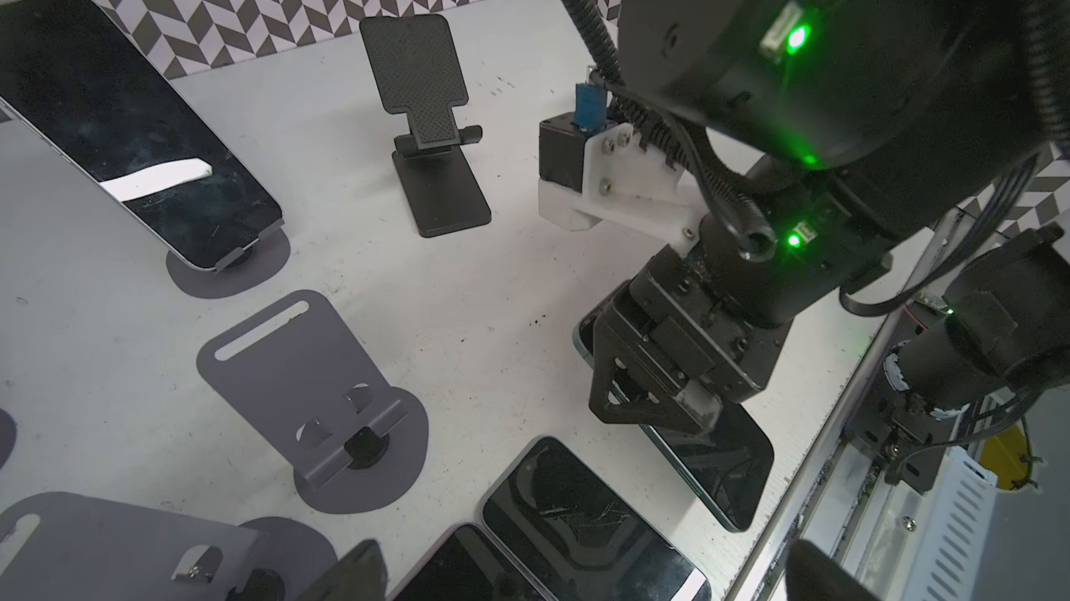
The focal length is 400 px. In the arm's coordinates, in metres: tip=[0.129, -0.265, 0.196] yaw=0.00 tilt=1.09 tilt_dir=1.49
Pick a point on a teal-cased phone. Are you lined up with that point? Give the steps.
Teal-cased phone: at (722, 473)
Spot straight below the gripper: (523, 597)
Gap right in the picture ≈ 0.117 m
Gap up in the picture ≈ 0.059 m
Picture right, in the arm's axes = (cos(yaw), sin(yaw)) = (cos(0.00), sin(0.00)) = (1.000, 0.000)
Picture up, in the arm's axes = (-sin(yaw), cos(yaw)) = (0.000, 1.000)
Move = gap right × picture right + gap up × picture up = 0.117 × (1.000, 0.000) + 0.059 × (0.000, 1.000) = (0.117, 0.059) m
Goal = tip + move = (0.129, -0.265) + (0.117, 0.059) = (0.246, -0.206) m
Length of the move = √(0.117² + 0.059²) = 0.131 m
Lined up (within 0.02 m)? 0.131 ≥ 0.02, so no
